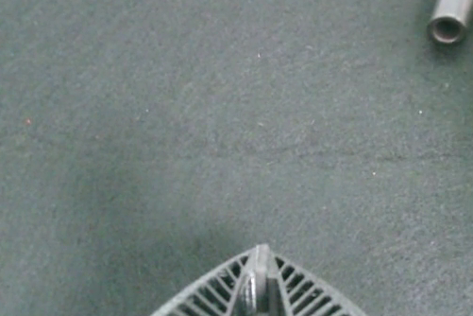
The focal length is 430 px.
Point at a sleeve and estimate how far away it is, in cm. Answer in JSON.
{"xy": [455, 15], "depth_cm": 18.1}
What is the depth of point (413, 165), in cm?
17.4
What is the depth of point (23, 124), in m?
0.21
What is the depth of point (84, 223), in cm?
18.5
